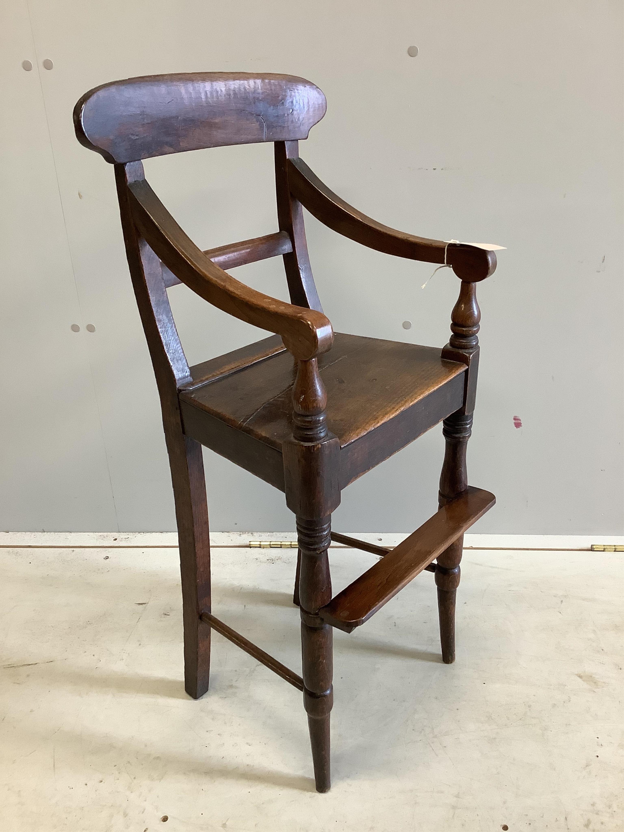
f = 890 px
### Which lies at the greater depth: the chair leg foot at (192,560) or the turned front leg at (313,548)?
the chair leg foot

### Which sits in front relative to the camera, pixel (33,294) or the chair seat at (354,398)?
the chair seat at (354,398)

### How far from the turned front leg at (313,548) is the chair leg foot at (192,560), in cm? Roughly is fine. Say it as you would aloud.
thirty-one centimetres

### What is the distance between the camera and pixel (491,553), in cm? Roughly is fine. Say it as you would aloud.
one hundred ninety-three centimetres

